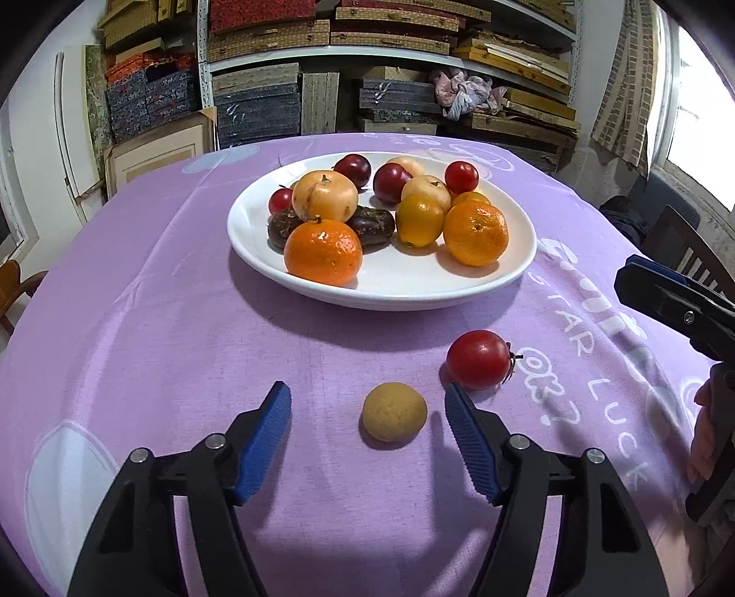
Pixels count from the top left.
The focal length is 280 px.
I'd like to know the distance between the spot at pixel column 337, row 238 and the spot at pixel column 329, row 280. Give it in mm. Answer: I get 24 mm.
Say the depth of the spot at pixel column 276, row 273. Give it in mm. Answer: Looks like 144 mm.
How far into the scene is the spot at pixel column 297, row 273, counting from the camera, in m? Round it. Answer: 0.15 m from the camera.
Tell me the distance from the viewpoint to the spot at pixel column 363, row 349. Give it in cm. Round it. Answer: Roughly 16 cm from the viewpoint.
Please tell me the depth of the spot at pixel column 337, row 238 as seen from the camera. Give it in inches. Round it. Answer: Roughly 6 in from the viewpoint.
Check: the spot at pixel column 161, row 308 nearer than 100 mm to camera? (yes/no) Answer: no
